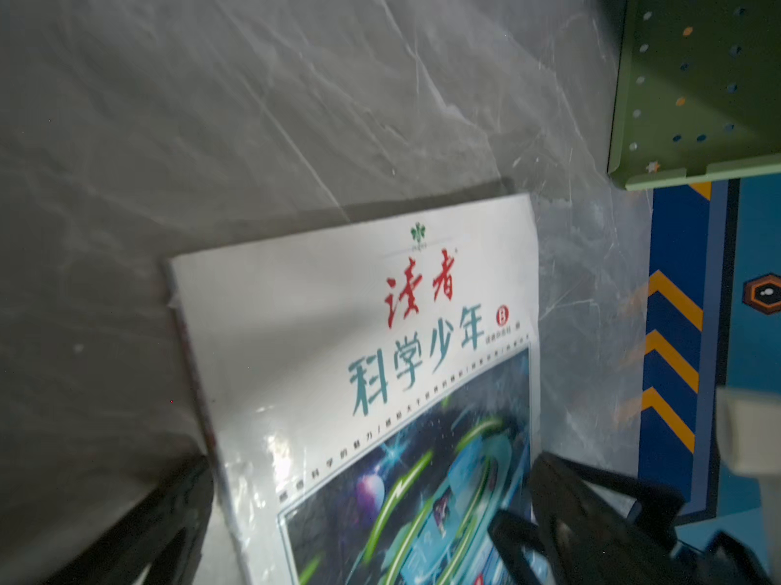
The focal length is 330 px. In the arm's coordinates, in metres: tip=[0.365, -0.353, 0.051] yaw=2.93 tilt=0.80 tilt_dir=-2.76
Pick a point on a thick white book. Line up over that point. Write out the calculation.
Thick white book: at (360, 336)
Where the gripper would land: (314, 436)
Offset right in the picture ≈ 0.021 m
Offset up in the picture ≈ 0.032 m
Picture right, in the arm's axes = (cos(yaw), sin(yaw)) = (cos(2.93), sin(2.93)) = (-0.978, 0.210)
Picture up, in the arm's axes = (-sin(yaw), cos(yaw)) = (-0.210, -0.978)
Move = offset right * picture right + offset up * picture up = 0.021 * (-0.978, 0.210) + 0.032 * (-0.210, -0.978) = (-0.027, -0.027) m
Goal = tip + move = (0.365, -0.353) + (-0.027, -0.027) = (0.338, -0.380) m
Length of the move = sqrt((-0.027)^2 + (-0.027)^2) = 0.038 m
Already lined up (within 0.02 m)? 0.038 >= 0.02, so no
